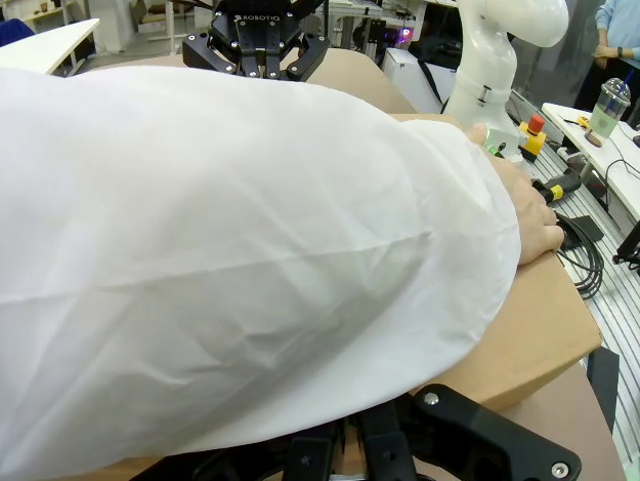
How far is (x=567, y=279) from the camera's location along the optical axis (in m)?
0.214

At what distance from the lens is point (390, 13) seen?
6.576 ft

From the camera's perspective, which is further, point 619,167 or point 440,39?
point 440,39

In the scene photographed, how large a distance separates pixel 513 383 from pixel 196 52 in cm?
31.1

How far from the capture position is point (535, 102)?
2.928 meters

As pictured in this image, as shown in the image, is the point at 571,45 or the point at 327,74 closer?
the point at 327,74

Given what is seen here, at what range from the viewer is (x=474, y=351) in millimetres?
179

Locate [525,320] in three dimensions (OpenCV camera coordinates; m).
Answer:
(0.121, 0.047, 0.191)

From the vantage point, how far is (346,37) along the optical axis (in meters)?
2.143

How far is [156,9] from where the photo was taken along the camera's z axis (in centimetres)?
357.4

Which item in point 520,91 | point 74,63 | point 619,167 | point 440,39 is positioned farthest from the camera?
point 520,91

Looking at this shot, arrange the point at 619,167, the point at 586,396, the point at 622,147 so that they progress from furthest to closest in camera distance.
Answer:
the point at 622,147 → the point at 619,167 → the point at 586,396

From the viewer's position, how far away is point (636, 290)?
0.540 m

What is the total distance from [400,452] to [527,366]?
0.442 ft

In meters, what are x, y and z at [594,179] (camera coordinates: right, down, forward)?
(0.812, -0.180, 0.876)

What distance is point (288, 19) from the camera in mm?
288

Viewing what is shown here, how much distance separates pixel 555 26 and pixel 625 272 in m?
0.493

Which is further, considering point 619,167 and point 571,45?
point 571,45

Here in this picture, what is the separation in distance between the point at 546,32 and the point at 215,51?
1.656 ft

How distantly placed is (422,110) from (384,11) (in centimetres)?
66.1

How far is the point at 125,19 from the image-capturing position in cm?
292.6

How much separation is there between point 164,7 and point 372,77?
4.364m

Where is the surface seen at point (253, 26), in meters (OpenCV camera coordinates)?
(-0.056, -0.181, 0.275)
